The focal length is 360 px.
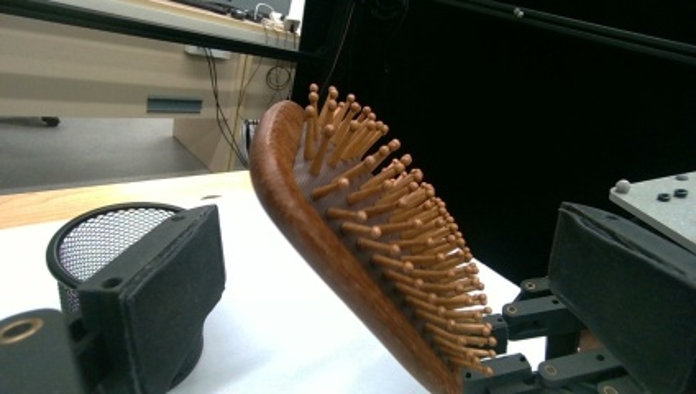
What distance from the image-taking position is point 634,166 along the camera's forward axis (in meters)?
0.96

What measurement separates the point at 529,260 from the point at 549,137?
0.41 metres

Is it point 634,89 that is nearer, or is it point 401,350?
point 401,350

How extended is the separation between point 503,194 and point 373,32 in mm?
806

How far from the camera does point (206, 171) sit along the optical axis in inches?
69.16

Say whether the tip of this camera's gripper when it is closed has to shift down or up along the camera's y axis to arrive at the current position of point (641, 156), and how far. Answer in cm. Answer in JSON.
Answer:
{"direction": "up", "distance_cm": 11.5}

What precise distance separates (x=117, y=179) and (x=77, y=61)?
523 millimetres

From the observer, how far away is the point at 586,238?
0.08m

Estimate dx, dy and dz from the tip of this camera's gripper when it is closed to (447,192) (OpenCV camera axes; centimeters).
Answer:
(36.7, -2.3, 125.0)

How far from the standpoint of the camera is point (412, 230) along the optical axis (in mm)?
115

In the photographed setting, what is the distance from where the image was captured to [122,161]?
1622 mm

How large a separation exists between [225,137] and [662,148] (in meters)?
1.57

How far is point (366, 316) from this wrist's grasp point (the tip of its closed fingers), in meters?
0.03

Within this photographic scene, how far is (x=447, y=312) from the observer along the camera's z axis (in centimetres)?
12.2

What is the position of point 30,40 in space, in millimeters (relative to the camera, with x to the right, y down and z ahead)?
(-921, -454, 1025)

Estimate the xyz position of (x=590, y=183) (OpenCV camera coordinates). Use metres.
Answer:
(0.705, -0.041, 1.034)

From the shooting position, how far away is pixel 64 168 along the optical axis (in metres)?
1.46

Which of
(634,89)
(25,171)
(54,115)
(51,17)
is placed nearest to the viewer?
(51,17)

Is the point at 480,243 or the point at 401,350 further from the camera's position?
the point at 480,243

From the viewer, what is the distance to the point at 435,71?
4.367 ft

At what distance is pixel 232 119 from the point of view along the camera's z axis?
1603mm

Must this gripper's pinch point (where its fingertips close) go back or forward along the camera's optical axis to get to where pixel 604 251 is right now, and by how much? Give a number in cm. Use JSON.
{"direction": "back", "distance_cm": 3.9}

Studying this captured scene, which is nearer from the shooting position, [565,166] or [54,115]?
[565,166]

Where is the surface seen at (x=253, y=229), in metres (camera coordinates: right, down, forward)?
(-0.114, 0.038, 0.427)

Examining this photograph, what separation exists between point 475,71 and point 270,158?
1.28 metres

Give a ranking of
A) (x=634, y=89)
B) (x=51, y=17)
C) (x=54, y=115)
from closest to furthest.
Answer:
(x=51, y=17) → (x=634, y=89) → (x=54, y=115)

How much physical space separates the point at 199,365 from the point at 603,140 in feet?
3.75
